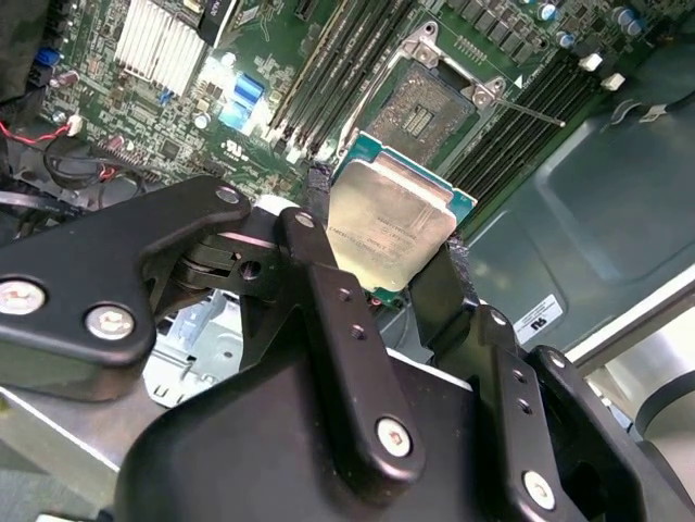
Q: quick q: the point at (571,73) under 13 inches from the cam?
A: yes
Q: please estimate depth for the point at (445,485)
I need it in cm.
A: about 7 centimeters
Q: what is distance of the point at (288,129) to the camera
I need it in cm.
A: about 29 centimeters
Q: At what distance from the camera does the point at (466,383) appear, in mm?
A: about 96 millimeters
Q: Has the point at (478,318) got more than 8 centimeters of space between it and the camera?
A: yes
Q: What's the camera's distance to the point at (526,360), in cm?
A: about 12 centimeters
